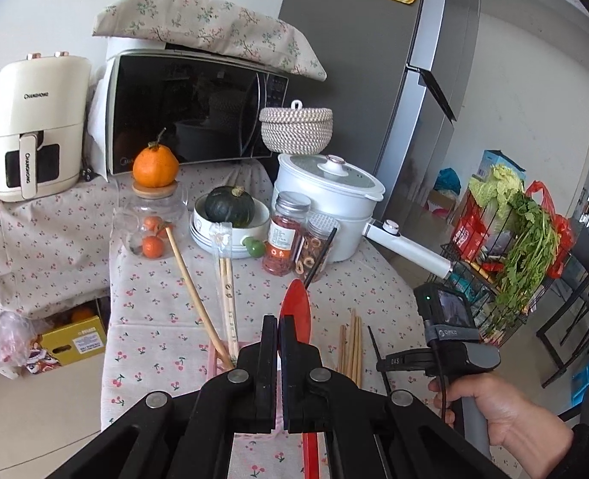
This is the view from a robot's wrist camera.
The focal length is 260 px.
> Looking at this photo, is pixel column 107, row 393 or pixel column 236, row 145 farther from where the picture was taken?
pixel column 236, row 145
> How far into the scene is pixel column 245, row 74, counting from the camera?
about 54 centimetres
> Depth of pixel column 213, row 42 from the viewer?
about 41 centimetres
